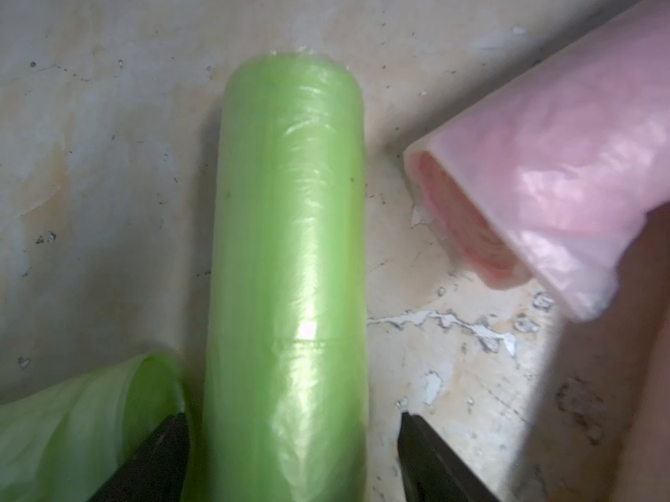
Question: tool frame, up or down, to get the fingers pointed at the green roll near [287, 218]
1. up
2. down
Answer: 1. up

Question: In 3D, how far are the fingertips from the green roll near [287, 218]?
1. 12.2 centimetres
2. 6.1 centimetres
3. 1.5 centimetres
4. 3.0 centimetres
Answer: 2. 6.1 centimetres

